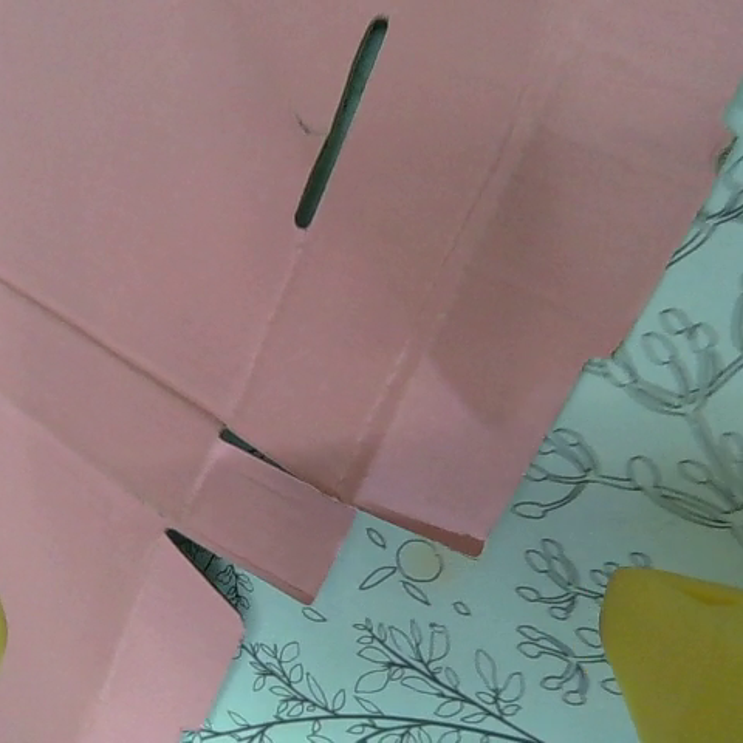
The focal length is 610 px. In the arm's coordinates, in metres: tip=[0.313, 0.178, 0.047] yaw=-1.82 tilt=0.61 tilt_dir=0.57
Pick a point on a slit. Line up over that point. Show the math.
Slit: pixel (361, 68)
Spot straight below the gripper: (376, 539)
Gap right in the image ~ -0.001 m
Gap up in the image ~ 0.093 m
Image right, in the arm's axes = (cos(yaw), sin(yaw)) = (cos(-1.82), sin(-1.82)) = (-0.247, -0.969)
Image up, in the arm's axes = (-sin(yaw), cos(yaw)) = (0.969, -0.247)
Move = gap right * image right + gap up * image up = -0.001 * (-0.247, -0.969) + 0.093 * (0.969, -0.247) = (0.090, -0.022) m
New position = tip + move = (0.313, 0.178) + (0.090, -0.022) = (0.403, 0.156) m
Length of the move = sqrt(0.090**2 + (-0.022)**2) = 0.093 m
Already lined up (within 0.02 m)? 0.093 >= 0.02, so no
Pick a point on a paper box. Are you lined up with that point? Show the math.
Paper box: pixel (71, 271)
Spot straight below the gripper: (376, 539)
Gap right in the image ~ -0.079 m
Gap up in the image ~ 0.059 m
Image right, in the arm's axes = (cos(yaw), sin(yaw)) = (cos(-1.82), sin(-1.82)) = (-0.247, -0.969)
Image up, in the arm's axes = (-sin(yaw), cos(yaw)) = (0.969, -0.247)
Move = gap right * image right + gap up * image up = -0.079 * (-0.247, -0.969) + 0.059 * (0.969, -0.247) = (0.077, 0.062) m
New position = tip + move = (0.313, 0.178) + (0.077, 0.062) = (0.390, 0.240) m
Length of the move = sqrt(0.077**2 + 0.062**2) = 0.099 m
Lined up (within 0.02 m)? 0.099 >= 0.02, so no
